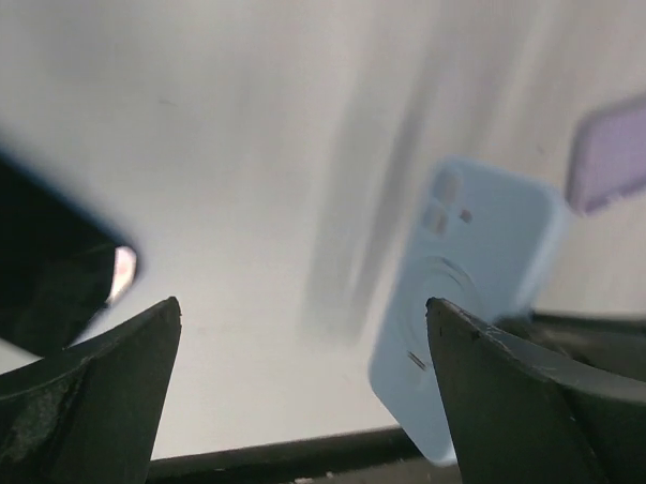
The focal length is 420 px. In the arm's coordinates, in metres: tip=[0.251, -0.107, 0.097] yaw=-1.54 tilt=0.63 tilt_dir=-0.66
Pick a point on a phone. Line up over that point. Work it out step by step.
Phone: at (490, 229)
Spot straight below the gripper: (233, 233)
Error right in the picture ≈ 0.097 m
Error up in the picture ≈ 0.012 m
Picture right, in the arm's axes = (cos(yaw), sin(yaw)) = (cos(-1.54), sin(-1.54)) = (0.031, -1.000)
Picture up, in the arm's axes = (-sin(yaw), cos(yaw)) = (1.000, 0.031)
Move = error right · picture right + error up · picture up = 0.097 · (0.031, -1.000) + 0.012 · (1.000, 0.031) = (0.015, -0.097) m
Goal = tip + move = (0.251, -0.107) + (0.015, -0.097) = (0.266, -0.204) m
Length of the move = √(0.015² + (-0.097)²) = 0.098 m
Lined up already (within 0.02 m)? 0.098 ≥ 0.02, so no
